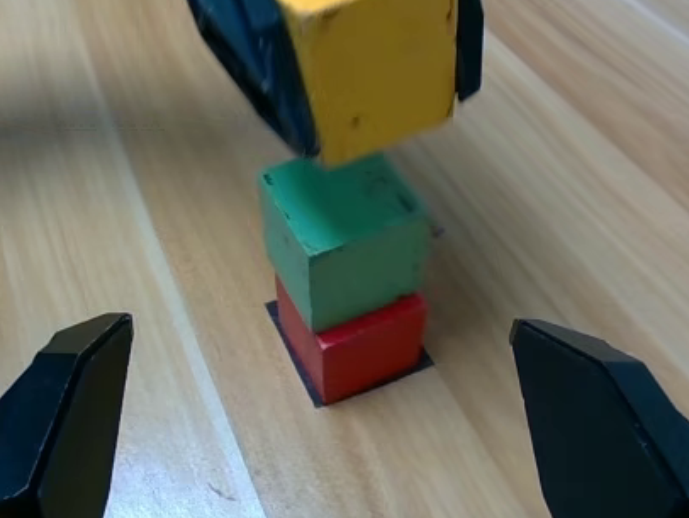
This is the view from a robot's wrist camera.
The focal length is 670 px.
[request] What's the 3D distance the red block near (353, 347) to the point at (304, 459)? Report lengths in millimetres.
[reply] It's about 45 mm.
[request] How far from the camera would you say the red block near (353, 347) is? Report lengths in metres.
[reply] It's about 0.226 m away.
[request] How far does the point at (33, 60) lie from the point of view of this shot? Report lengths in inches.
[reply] Roughly 15.3 in from the viewpoint.
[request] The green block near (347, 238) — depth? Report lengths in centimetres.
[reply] Its depth is about 19.4 cm.
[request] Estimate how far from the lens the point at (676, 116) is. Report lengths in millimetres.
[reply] Somewhere near 341 mm.
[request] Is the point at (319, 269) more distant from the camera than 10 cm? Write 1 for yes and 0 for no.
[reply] 1
